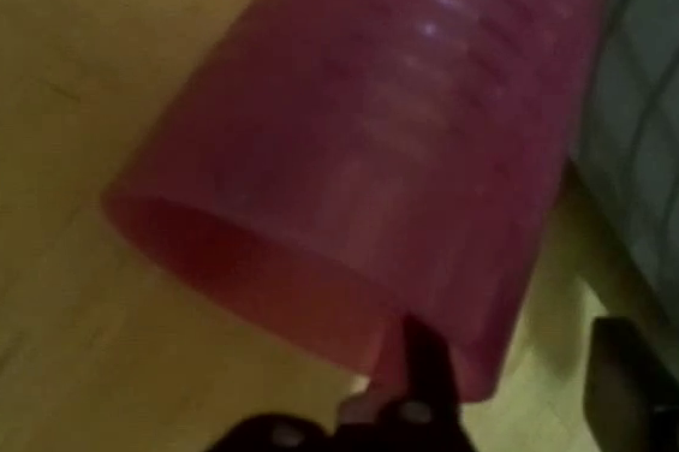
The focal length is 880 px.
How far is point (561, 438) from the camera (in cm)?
29.6
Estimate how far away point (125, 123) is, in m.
0.168
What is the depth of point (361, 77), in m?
0.135
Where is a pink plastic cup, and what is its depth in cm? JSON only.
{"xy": [335, 185], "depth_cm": 13.2}
